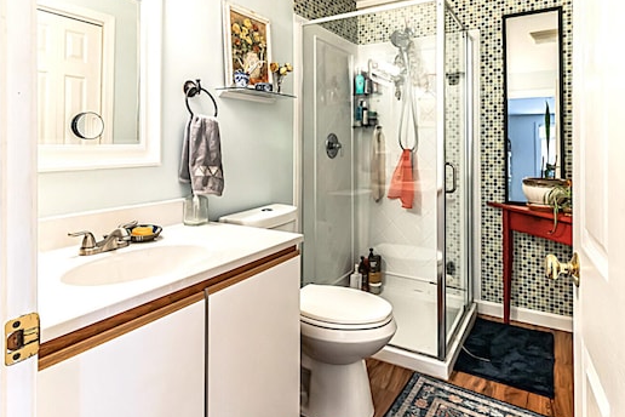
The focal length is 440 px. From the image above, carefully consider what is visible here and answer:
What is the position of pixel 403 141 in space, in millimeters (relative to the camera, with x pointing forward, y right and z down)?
(2640, 551, -405)

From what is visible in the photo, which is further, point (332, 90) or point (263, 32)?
point (332, 90)

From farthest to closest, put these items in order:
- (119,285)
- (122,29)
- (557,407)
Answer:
(557,407) > (122,29) > (119,285)

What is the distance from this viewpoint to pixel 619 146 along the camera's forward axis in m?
0.54

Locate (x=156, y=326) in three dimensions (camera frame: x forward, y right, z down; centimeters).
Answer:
(105, -37, 28)

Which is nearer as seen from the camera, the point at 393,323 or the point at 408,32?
the point at 393,323

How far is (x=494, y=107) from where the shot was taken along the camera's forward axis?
2.90 meters

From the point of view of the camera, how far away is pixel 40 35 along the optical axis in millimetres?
1373

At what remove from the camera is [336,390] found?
1.87m

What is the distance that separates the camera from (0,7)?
17.5 inches

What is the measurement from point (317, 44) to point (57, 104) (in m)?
1.63

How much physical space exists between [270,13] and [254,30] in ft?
0.69

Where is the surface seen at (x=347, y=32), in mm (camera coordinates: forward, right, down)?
(2668, 211, -1073)

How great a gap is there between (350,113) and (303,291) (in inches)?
49.9

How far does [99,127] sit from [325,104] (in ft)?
4.90

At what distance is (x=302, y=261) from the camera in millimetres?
2616

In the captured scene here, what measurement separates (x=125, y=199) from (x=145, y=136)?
10.3 inches

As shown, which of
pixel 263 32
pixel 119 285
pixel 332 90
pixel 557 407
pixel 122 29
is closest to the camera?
pixel 119 285

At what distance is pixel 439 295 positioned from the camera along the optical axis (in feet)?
7.85

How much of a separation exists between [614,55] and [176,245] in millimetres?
1333

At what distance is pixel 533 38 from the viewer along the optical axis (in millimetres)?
2723

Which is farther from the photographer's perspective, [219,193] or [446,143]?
[446,143]

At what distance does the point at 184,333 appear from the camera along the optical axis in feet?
3.72
